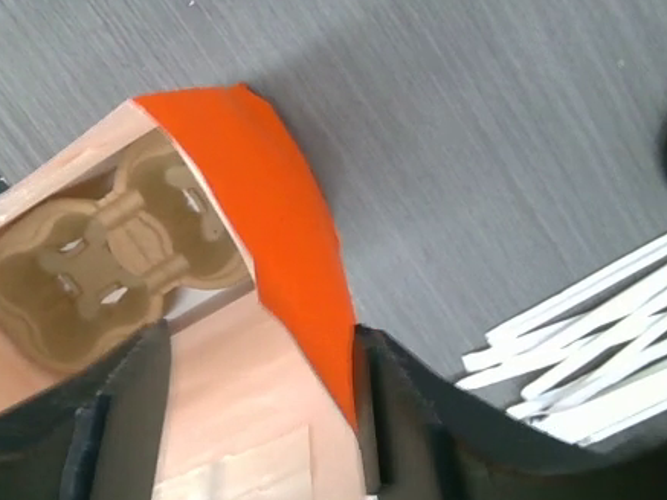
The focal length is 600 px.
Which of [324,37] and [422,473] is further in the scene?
[324,37]

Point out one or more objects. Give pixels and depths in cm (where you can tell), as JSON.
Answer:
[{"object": "bag", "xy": [258, 191]}, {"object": "carrier", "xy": [96, 267], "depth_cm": 36.5}]

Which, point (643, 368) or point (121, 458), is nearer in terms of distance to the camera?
point (121, 458)

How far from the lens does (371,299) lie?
419 millimetres

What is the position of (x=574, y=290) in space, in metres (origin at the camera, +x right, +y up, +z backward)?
(0.163, -0.028, -0.422)

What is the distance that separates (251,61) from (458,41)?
12.9 cm

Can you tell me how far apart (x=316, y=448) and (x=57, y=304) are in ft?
0.820

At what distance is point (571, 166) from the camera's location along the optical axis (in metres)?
0.403

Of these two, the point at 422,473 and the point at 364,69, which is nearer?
the point at 422,473

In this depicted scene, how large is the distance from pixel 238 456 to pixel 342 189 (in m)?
0.231

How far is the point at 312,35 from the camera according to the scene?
0.374 meters

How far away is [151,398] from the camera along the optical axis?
118mm

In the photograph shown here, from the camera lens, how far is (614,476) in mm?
43

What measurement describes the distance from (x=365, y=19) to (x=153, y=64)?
13.6 centimetres

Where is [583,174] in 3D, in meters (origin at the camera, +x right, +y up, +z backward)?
(0.161, 0.049, -0.404)

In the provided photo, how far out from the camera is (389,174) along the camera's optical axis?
398 mm

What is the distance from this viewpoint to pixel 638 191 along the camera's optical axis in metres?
0.409

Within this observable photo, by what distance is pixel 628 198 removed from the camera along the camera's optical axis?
0.410 meters
